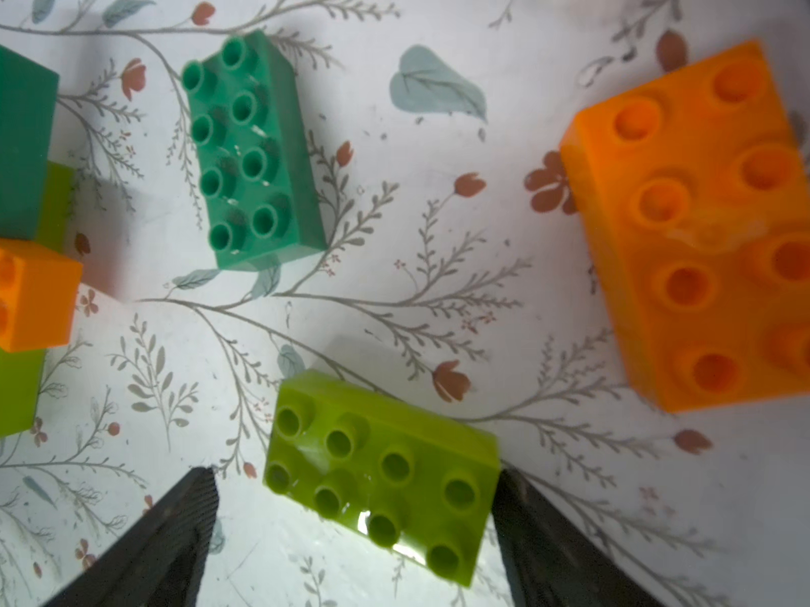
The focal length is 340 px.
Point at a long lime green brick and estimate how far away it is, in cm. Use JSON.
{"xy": [394, 471], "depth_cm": 8.9}
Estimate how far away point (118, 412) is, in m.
0.157
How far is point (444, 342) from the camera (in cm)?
10.6
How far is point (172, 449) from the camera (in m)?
0.146
